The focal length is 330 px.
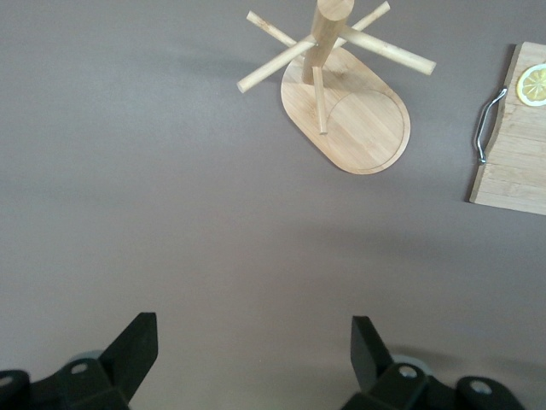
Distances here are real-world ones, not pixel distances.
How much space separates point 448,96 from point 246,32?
1.065 feet

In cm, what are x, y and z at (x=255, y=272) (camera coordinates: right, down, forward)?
(-3.5, 11.0, 57.8)

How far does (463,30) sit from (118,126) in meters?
0.554

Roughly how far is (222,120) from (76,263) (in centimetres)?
36.5

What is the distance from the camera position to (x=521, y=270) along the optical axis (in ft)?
1.837

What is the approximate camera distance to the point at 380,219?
551 mm

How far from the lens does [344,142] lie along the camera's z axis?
1.703 feet

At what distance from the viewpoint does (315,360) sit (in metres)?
0.610

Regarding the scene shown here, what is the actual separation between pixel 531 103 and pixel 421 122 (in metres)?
0.154

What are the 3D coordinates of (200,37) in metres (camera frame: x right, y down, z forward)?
(-0.116, -0.263, 0.503)

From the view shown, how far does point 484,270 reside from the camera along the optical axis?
0.562m

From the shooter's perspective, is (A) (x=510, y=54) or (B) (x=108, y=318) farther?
(B) (x=108, y=318)

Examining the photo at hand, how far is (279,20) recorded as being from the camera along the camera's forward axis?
1.625 ft

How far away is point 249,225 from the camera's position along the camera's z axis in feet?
1.840

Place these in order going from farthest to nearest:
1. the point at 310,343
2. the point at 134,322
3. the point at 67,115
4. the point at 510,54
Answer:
the point at 310,343, the point at 67,115, the point at 510,54, the point at 134,322

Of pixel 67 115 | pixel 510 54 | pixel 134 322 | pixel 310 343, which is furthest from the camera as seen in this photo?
pixel 310 343

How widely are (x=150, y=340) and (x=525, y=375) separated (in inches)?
28.75

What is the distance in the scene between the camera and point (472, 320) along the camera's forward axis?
0.583 metres

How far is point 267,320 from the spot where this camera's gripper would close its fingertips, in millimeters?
455

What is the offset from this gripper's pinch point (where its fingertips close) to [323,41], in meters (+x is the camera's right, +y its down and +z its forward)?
(0.051, -0.203, 0.112)

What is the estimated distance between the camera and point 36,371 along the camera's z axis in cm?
63.6

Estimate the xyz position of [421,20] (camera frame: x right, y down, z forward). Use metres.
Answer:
(0.218, -0.281, 0.488)

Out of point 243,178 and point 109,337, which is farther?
point 109,337

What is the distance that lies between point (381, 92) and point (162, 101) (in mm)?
342

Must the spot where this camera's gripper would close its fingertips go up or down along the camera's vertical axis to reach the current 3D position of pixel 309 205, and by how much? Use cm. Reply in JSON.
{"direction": "up", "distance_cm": 6.8}

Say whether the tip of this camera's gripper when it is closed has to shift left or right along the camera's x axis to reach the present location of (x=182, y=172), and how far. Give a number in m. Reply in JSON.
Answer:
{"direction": "left", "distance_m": 0.144}

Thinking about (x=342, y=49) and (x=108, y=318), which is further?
(x=108, y=318)
